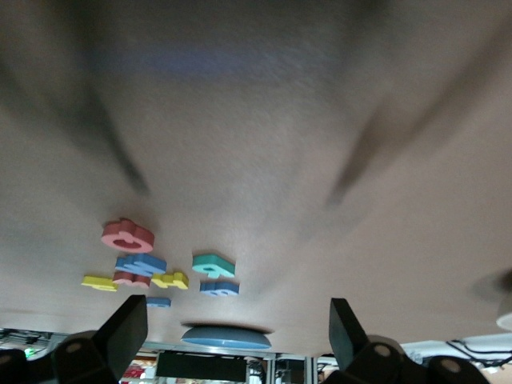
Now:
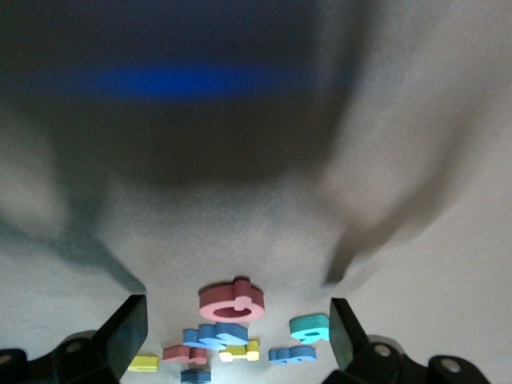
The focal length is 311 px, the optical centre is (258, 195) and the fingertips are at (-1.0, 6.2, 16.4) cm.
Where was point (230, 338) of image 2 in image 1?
[146, 266]
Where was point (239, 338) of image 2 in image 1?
[156, 267]
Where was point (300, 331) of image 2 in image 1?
[198, 266]
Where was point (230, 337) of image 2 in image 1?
[146, 265]
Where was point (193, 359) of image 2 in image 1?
[136, 283]
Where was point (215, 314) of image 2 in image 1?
[114, 243]
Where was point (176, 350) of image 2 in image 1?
[121, 273]
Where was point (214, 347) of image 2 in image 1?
[142, 273]
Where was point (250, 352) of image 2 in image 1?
[175, 281]
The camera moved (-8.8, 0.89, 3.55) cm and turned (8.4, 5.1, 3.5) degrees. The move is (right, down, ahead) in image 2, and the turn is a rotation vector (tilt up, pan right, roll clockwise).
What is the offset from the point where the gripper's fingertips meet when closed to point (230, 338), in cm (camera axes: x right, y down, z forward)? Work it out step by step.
Match in image 1: (146, 266)
Lens distortion: small
Without the rotation = (146, 266) rotated by (-8.4, -5.1, -3.5) degrees = (114, 328)
Shift in x = 114 - 230 = -116 px
Pixels from centre = 114 - 258 = -144 px
Depth = (focal length * move right - pixels from centre * move ahead) / shift = (311 * (-8.8) - (-144) * 3.55) / (-116) = (-2736.8 - (-511.2)) / (-116) = -2225.6 / (-116) = 19.2 cm
Right of the camera = (x - centre x) * depth / focal length = (230 - 258) * 19.2 / 311 = -1.7 cm
Down from the camera = (y - centre y) * depth / focal length = (338 - 195) * 19.2 / 311 = 8.8 cm
Offset = (right, down, depth) - fingertips = (-1.7, 8.8, 19.2) - (-1.0, 6.2, 16.4) = (-0.7, 2.6, 2.8) cm
Between the fingers? no
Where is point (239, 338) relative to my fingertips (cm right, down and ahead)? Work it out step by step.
Match in image 1: (156, 267)
Lens distortion: small
Without the rotation = (156, 267) rotated by (-8.4, -5.1, -3.5) degrees = (125, 328)
Shift in x = 125 - 239 = -114 px
Pixels from centre = 125 - 258 = -133 px
Depth = (focal length * move right - pixels from centre * move ahead) / shift = (311 * (-8.8) - (-133) * 3.55) / (-114) = (-2736.8 - (-472.15)) / (-114) = -2264.65 / (-114) = 19.9 cm
Right of the camera = (x - centre x) * depth / focal length = (239 - 258) * 19.9 / 311 = -1.2 cm
Down from the camera = (y - centre y) * depth / focal length = (338 - 195) * 19.9 / 311 = 9.2 cm
Offset = (right, down, depth) - fingertips = (-1.2, 9.2, 19.9) - (-1.0, 6.2, 16.4) = (-0.2, 3.0, 3.5) cm
Between the fingers? no
